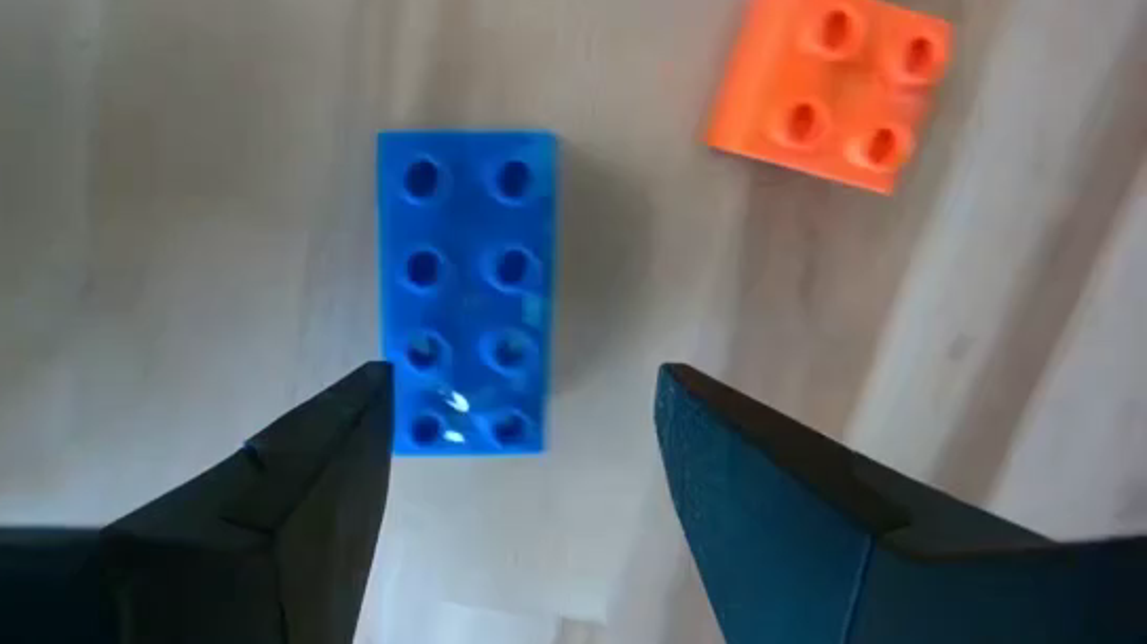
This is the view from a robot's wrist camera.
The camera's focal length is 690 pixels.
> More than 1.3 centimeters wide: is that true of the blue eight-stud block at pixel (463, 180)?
yep
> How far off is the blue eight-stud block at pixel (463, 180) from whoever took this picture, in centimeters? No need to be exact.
About 12 centimeters.
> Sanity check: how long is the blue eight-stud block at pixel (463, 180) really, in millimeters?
around 62 millimeters
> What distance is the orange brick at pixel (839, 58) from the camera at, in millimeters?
The depth is 118 millimeters.
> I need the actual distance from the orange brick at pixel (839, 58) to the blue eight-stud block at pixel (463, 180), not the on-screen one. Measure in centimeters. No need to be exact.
About 7 centimeters apart.
